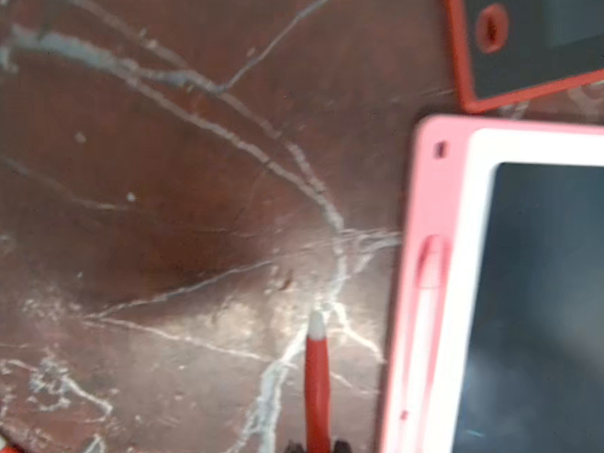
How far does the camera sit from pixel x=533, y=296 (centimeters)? 15.2 cm.
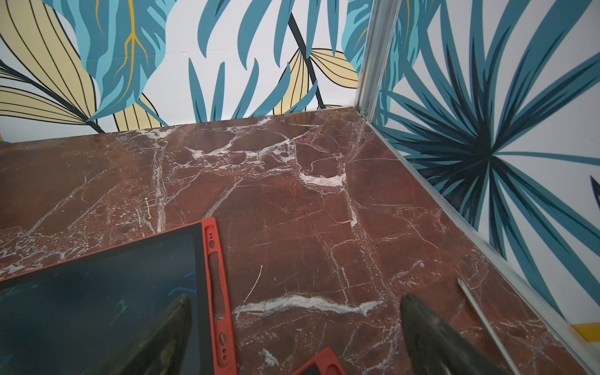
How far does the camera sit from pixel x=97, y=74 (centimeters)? 34.2 cm.
